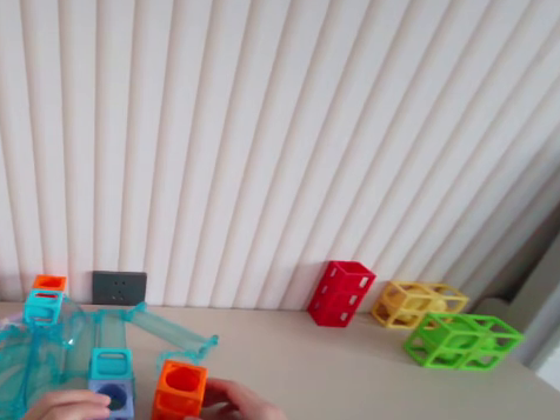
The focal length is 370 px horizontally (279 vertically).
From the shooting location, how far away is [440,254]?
0.711 meters

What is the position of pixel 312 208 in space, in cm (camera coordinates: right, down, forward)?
(3.8, -0.3, 57.8)

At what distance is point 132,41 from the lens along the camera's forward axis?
1.216ft

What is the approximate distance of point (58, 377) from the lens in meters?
0.367

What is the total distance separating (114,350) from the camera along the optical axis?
0.391 metres

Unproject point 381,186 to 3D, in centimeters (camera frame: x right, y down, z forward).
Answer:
(12.2, -4.1, 59.2)

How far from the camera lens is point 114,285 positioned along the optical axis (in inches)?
21.38

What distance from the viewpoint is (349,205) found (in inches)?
23.31

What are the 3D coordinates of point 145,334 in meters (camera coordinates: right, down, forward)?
(-0.193, 0.251, 0.518)

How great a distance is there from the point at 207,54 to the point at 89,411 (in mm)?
464

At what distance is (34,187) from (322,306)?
50.9cm

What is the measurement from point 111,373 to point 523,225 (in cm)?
64.6

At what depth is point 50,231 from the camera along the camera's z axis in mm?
458

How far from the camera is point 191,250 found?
0.556m

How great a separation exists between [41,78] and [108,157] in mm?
142

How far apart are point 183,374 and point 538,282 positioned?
22.55 inches

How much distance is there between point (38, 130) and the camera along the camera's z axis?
1.244 feet

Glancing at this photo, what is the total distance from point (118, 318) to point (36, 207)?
26.6 centimetres
